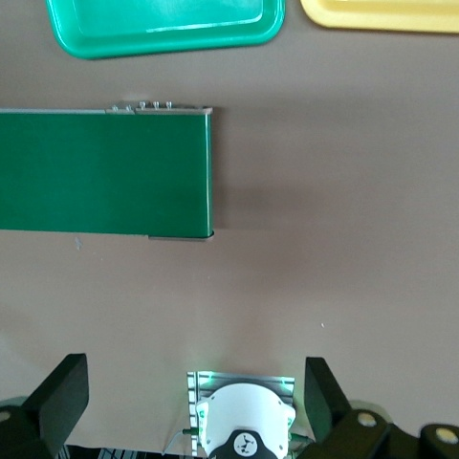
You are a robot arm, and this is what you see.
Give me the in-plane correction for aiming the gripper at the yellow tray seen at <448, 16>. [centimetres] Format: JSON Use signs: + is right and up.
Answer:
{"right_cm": 24.1, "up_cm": 25.2}
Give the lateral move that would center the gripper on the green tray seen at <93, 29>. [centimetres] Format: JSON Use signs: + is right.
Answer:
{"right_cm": -13.7}
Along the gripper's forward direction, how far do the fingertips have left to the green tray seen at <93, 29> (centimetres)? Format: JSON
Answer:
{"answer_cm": 29.0}
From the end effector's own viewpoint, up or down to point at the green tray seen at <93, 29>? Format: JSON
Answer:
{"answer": "up"}
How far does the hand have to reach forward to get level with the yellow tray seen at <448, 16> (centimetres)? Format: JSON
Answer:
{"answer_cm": 23.7}
